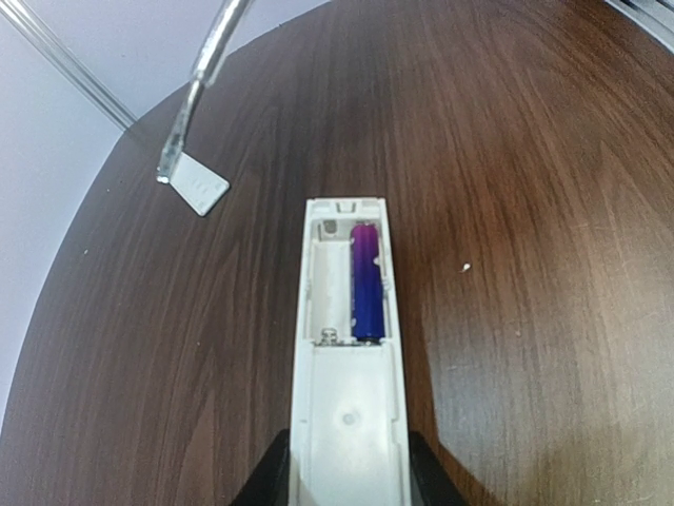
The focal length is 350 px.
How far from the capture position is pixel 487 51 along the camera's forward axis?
0.183 m

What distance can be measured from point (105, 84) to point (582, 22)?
75.5cm

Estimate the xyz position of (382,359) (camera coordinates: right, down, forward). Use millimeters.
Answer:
(10, 25, 91)

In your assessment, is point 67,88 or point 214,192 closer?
point 214,192

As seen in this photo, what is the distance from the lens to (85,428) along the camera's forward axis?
182 mm

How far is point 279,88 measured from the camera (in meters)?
0.282

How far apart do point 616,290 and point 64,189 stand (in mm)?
684

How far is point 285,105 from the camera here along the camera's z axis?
0.836ft

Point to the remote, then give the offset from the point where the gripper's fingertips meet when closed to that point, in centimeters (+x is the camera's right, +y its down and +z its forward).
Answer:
(344, 402), offset (-0.1, -1.8, -0.9)

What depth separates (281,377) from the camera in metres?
0.135

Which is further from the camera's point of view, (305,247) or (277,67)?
(277,67)

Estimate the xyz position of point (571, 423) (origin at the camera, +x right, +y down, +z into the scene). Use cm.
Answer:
(6.5, 4.6, 8.1)

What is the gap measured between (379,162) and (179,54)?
1.804 ft

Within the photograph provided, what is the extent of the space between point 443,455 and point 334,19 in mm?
408

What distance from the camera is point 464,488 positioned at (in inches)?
3.39

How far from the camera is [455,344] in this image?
0.364 ft

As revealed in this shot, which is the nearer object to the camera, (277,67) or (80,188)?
(277,67)

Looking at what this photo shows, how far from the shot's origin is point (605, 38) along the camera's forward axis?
0.474ft
